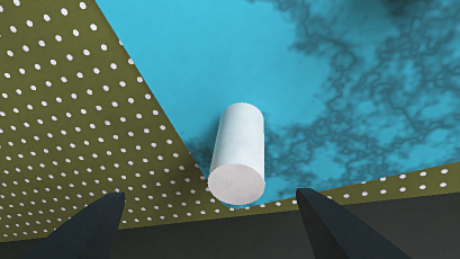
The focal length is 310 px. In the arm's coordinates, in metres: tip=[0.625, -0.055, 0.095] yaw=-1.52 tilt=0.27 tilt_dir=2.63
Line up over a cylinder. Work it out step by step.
Cylinder: at (238, 155)
Spot straight below the gripper: (229, 92)
Offset right in the picture ≈ 0.010 m
Offset up in the picture ≈ -0.007 m
Picture right, in the arm's axes = (cos(yaw), sin(yaw)) = (cos(-1.52), sin(-1.52)) = (0.051, -0.999)
Picture up, in the arm's axes = (-sin(yaw), cos(yaw)) = (0.999, 0.051)
Move = offset right · picture right + offset up · picture up = 0.010 · (0.051, -0.999) + (-0.007) · (0.999, 0.051) = (-0.006, -0.010) m
New position = tip + move = (0.625, -0.055) + (-0.006, -0.010) = (0.619, -0.065) m
Length of the move = √((-0.006)² + (-0.010)²) = 0.012 m
Lined up already (within 0.02 m)? 0.012 < 0.02, so yes
